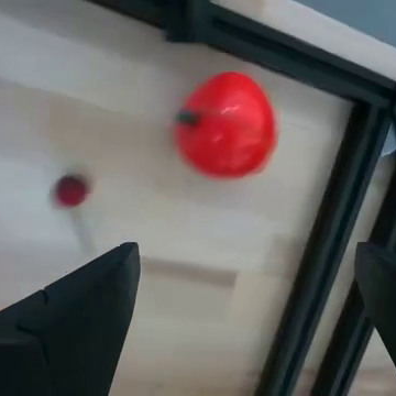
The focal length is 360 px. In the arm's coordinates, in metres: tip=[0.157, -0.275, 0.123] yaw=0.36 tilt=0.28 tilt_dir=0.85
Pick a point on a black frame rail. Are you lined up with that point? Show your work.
Black frame rail: pixel (329, 237)
Going straight down, the gripper lands at: (188, 179)
Gap right in the picture ≈ 0.098 m
Gap up in the picture ≈ -0.044 m
Picture right, in the arm's axes = (cos(yaw), sin(yaw)) = (cos(0.36), sin(0.36)) = (0.936, 0.352)
Picture up, in the arm's axes = (-sin(yaw), cos(yaw)) = (-0.352, 0.936)
Move = gap right · picture right + gap up · picture up = 0.098 · (0.936, 0.352) + (-0.044) · (-0.352, 0.936) = (0.107, -0.007) m
New position = tip + move = (0.157, -0.275) + (0.107, -0.007) = (0.264, -0.282) m
Distance to move = √(0.107² + (-0.007)²) = 0.107 m
Lined up (within 0.02 m)? 0.107 ≥ 0.02, so no
